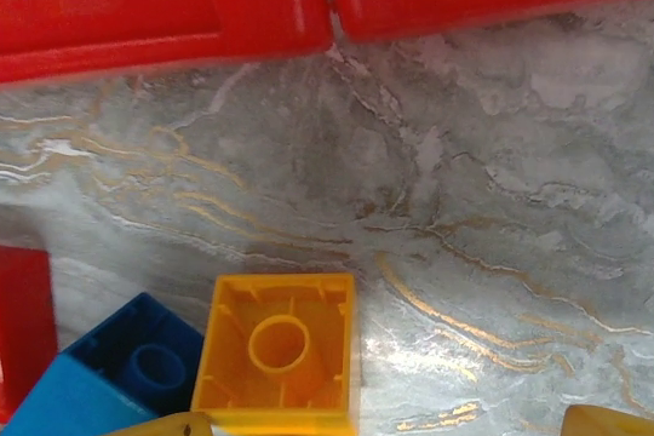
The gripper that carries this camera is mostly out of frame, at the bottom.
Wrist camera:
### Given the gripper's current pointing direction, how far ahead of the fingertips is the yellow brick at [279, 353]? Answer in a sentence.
Counting only the direction the gripper points, the yellow brick at [279, 353] is ahead of the jaw tips by 1.8 cm.

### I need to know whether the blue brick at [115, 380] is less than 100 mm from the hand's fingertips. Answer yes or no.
yes

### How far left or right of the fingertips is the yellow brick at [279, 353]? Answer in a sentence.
Taken left-right from the claw, the yellow brick at [279, 353] is located 2.4 cm to the left.

